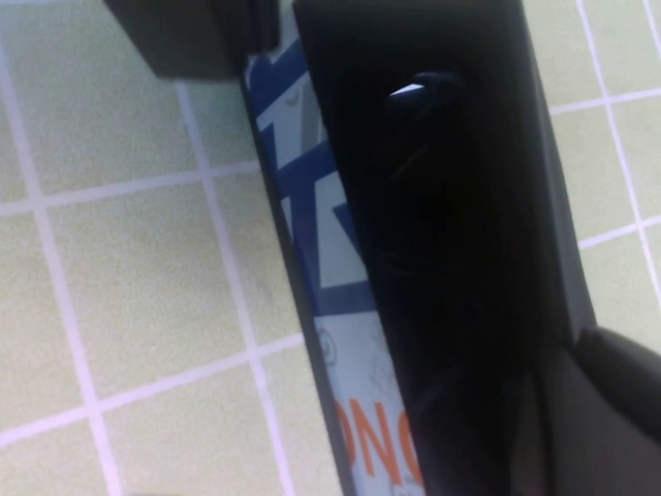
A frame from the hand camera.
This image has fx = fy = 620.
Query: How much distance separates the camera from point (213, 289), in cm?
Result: 15.9 cm.
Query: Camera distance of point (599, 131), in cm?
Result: 20.6 cm.
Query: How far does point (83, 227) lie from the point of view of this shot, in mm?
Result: 147 mm.
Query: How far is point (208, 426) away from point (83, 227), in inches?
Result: 2.2 in.
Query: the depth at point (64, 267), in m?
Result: 0.144 m.
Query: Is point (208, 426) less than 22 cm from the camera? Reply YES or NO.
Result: YES.
